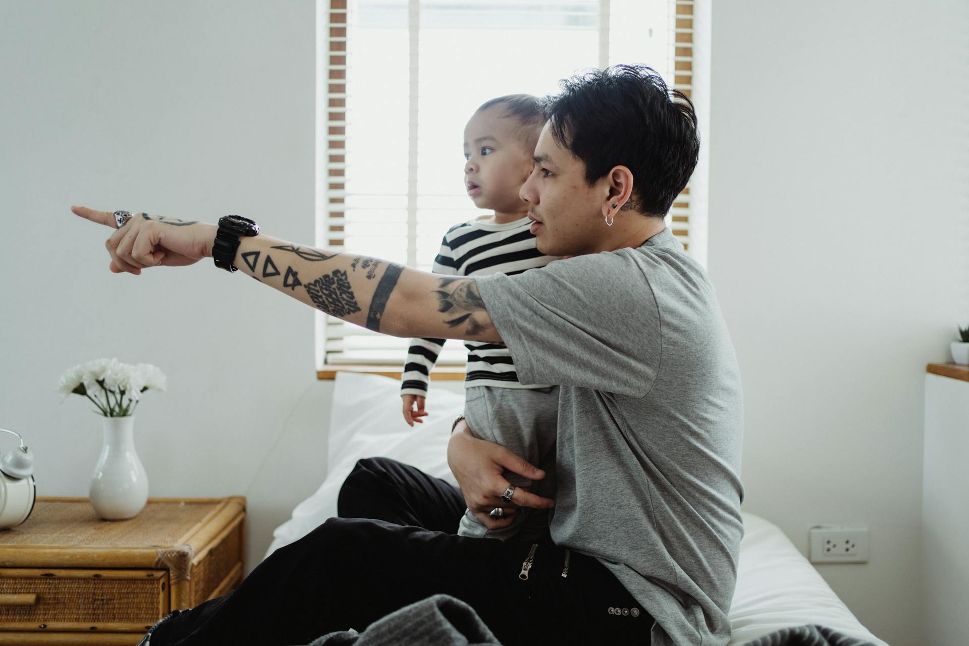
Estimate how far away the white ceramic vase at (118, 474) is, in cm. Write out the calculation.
Edges: (119, 417), (118, 520)
True size ~ 27.1 cm
Size in pixels = sqrt((119 - 118)**2 + (520 - 417)**2) = 103 px
Focal length ~ 690 px
Depth = focal length * true size / size in pixels = 690 * 27.1 / 103 = 181.5 cm
